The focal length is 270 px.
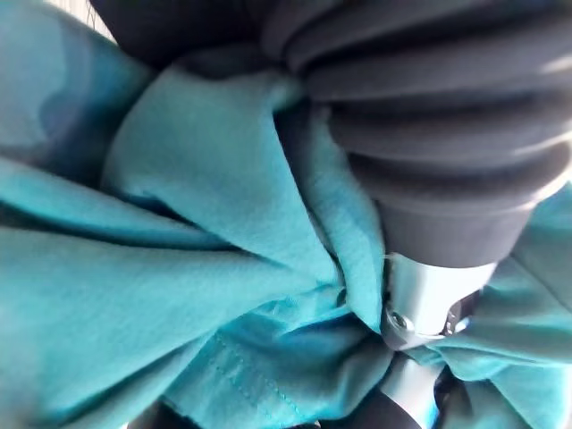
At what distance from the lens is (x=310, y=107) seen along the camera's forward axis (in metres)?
0.07

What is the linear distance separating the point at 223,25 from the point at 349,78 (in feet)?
0.12

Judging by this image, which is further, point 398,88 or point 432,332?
point 432,332

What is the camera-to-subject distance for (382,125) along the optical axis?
0.197 feet

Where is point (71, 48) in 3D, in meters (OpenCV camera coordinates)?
(-0.057, -0.044, 0.069)

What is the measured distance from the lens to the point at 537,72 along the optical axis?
46 millimetres

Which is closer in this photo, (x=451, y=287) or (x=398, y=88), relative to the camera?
(x=398, y=88)

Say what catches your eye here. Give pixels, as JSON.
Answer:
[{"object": "teal folds", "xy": [206, 269]}]

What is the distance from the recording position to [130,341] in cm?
5.9

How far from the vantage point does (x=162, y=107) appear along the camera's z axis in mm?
70

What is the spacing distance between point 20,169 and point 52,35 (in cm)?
3.4

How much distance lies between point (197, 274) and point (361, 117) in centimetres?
5.2

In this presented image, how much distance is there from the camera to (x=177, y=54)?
7.4cm

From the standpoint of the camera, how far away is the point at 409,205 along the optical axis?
0.219ft

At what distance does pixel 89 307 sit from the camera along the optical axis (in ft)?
0.19

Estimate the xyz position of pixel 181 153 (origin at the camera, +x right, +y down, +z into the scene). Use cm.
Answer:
(-2.9, -1.8, 7.1)
